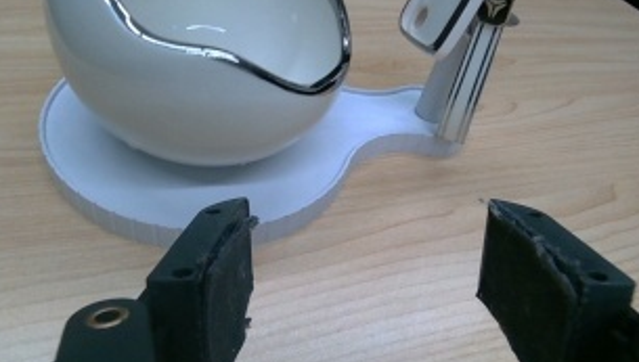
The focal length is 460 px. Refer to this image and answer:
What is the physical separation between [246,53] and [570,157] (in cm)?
23.7

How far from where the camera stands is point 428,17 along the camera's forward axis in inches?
9.37

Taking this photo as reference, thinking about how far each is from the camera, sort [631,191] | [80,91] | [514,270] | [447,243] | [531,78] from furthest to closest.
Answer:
1. [531,78]
2. [631,191]
3. [447,243]
4. [80,91]
5. [514,270]

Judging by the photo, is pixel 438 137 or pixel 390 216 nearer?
pixel 390 216

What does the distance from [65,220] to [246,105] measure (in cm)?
10.6

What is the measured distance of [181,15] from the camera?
0.822 feet

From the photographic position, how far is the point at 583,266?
0.072 m

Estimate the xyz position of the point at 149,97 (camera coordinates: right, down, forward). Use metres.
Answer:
(-0.064, -0.031, 0.173)

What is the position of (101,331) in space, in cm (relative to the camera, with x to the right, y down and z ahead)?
(-3.0, 2.1, 6.2)

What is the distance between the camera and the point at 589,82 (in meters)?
0.418

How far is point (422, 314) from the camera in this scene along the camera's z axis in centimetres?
20.9

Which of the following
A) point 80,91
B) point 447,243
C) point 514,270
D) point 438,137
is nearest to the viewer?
point 514,270

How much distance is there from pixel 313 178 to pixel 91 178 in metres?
0.108

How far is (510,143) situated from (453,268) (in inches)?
5.28

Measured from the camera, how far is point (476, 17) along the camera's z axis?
0.241 meters

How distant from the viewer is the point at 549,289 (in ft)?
0.248

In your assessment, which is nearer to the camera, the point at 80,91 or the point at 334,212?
the point at 80,91

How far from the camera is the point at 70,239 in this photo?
0.205 m

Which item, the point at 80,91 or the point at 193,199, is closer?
the point at 80,91

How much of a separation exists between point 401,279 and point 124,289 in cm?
12.7

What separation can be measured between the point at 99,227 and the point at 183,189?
1.64 inches

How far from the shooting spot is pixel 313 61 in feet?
0.823

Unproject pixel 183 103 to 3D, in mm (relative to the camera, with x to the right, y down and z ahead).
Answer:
(-51, -29, 174)
